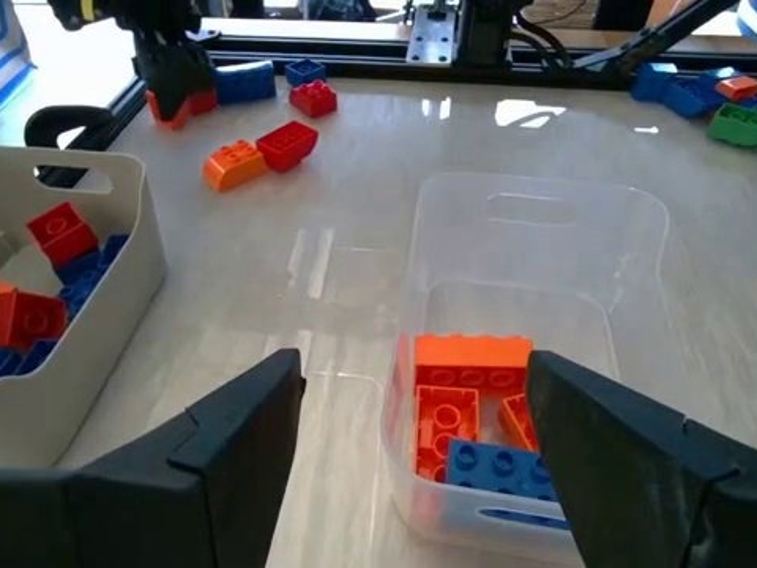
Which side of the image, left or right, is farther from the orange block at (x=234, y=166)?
right
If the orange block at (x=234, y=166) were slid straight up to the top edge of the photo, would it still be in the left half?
yes
